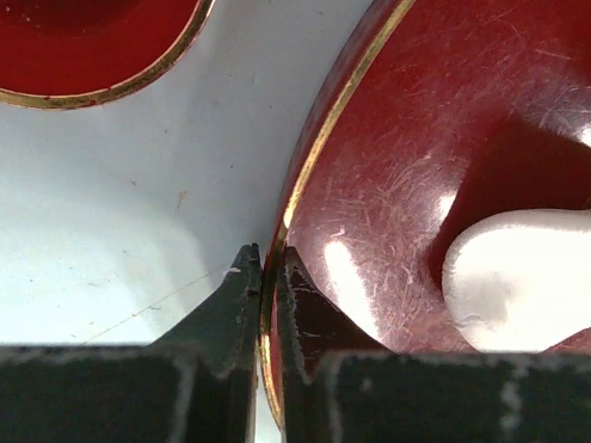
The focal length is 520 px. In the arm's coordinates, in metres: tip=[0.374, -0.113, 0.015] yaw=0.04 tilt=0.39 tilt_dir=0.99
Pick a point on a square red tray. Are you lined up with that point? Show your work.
Square red tray: pixel (6, 12)
Going straight down, the gripper lands at: (269, 252)
Error right in the picture ≈ -0.054 m
Error up in the picture ≈ 0.071 m
Picture right, in the arm's axes = (cos(yaw), sin(yaw)) = (cos(0.04), sin(0.04)) = (0.999, 0.040)
Picture up, in the arm's axes = (-sin(yaw), cos(yaw)) = (-0.040, 0.999)
Move = error right · picture right + error up · picture up = -0.054 · (0.999, 0.040) + 0.071 · (-0.040, 0.999) = (-0.057, 0.069) m
New position = tip + move = (0.374, -0.113) + (-0.057, 0.069) = (0.317, -0.044) m
Distance to move = √((-0.057)² + 0.069²) = 0.089 m
Lined up (within 0.02 m)? 0.089 ≥ 0.02, so no
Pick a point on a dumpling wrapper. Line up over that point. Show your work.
Dumpling wrapper: pixel (543, 275)
Going straight down, the gripper lands at: (269, 252)
Error right in the picture ≈ 0.090 m
Error up in the picture ≈ -0.019 m
Picture right, in the arm's axes = (cos(yaw), sin(yaw)) = (cos(0.04), sin(0.04)) = (0.999, 0.040)
Picture up, in the arm's axes = (-sin(yaw), cos(yaw)) = (-0.040, 0.999)
Move = error right · picture right + error up · picture up = 0.090 · (0.999, 0.040) + (-0.019) · (-0.040, 0.999) = (0.091, -0.015) m
New position = tip + move = (0.374, -0.113) + (0.091, -0.015) = (0.465, -0.128) m
Distance to move = √(0.091² + (-0.015)²) = 0.092 m
Lined up before moving (within 0.02 m)? 0.092 ≥ 0.02, so no
